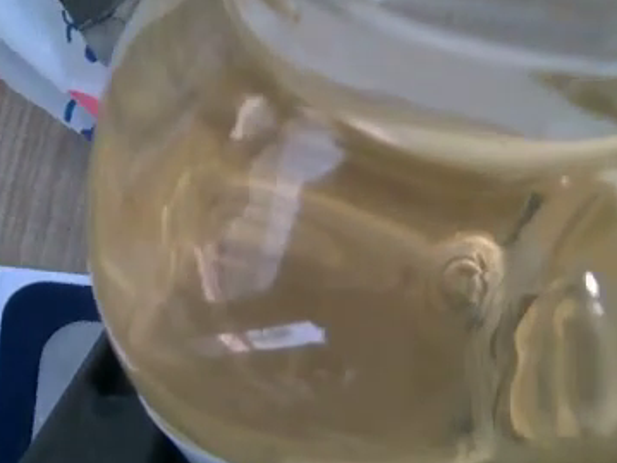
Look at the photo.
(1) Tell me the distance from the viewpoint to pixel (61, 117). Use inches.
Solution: around 8.6 inches
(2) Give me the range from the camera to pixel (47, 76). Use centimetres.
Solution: around 18.2 centimetres
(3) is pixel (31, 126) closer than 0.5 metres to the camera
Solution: yes
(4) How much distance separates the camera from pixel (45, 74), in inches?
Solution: around 7.2 inches
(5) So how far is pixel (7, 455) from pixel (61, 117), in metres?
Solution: around 0.129 metres
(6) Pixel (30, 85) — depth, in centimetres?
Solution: around 20.7 centimetres
